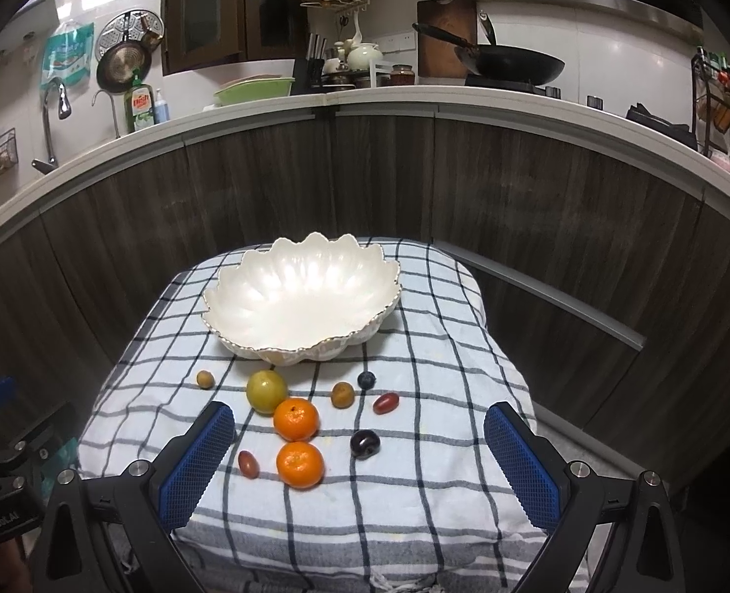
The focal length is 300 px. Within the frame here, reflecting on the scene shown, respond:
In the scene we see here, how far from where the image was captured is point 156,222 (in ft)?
1.96

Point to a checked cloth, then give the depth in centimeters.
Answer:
(429, 376), 34.5 centimeters

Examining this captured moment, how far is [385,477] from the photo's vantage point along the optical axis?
246 millimetres

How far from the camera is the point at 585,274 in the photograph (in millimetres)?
499

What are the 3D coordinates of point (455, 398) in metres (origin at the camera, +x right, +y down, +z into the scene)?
(0.102, 0.113, 0.316)

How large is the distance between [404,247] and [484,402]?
1.245 ft

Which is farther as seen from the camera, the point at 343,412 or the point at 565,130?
the point at 565,130

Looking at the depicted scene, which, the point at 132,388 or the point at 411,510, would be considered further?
the point at 132,388

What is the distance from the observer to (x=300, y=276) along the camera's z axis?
0.52 m

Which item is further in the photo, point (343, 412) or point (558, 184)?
point (558, 184)

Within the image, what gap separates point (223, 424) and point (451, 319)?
37.6 cm

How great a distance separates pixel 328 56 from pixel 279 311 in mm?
1299

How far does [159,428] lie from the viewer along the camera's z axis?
0.910ft

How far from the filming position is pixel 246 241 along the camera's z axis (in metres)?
0.81

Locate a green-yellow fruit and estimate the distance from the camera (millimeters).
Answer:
[266,391], 296 millimeters

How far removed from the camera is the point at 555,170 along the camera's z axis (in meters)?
0.46

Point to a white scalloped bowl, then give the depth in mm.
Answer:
[301, 296], 488 mm

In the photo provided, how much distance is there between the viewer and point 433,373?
1.146 feet

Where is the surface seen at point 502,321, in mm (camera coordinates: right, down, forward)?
(343, 60, 707)

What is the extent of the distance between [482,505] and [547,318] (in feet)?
1.73
